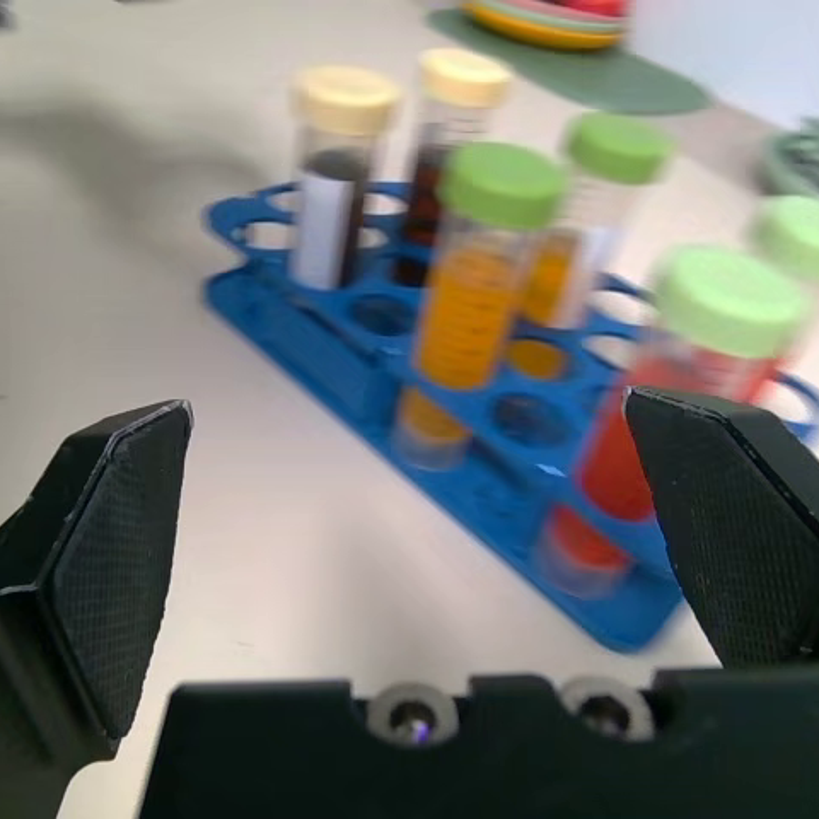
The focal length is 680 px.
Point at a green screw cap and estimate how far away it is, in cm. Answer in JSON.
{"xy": [620, 149], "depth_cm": 22.2}
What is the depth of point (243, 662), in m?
0.198
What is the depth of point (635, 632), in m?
0.214
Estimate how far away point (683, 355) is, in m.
0.161
